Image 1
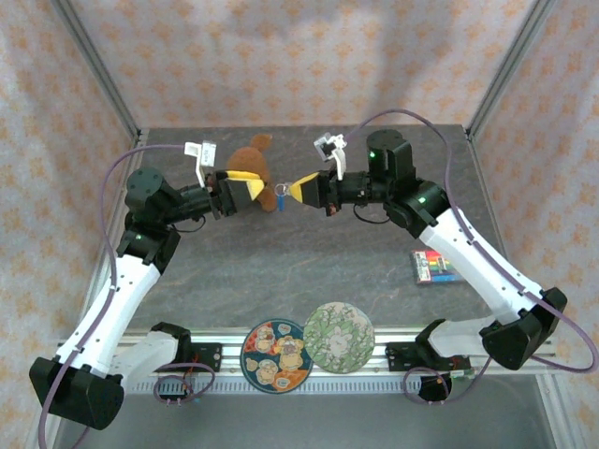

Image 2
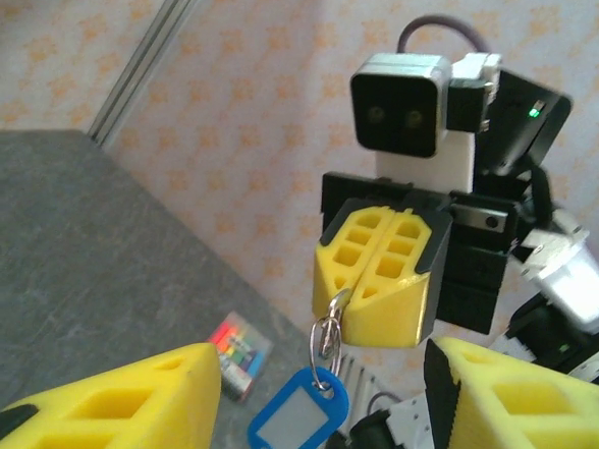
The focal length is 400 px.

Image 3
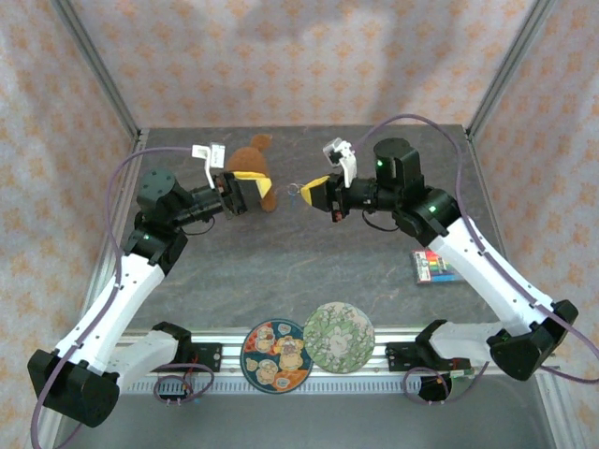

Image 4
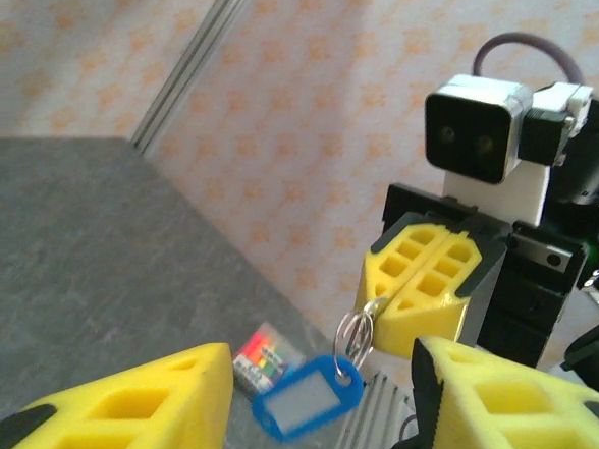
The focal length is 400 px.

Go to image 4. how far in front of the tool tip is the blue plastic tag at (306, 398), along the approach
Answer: 3cm
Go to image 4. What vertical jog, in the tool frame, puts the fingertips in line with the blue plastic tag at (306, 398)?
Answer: 5cm down
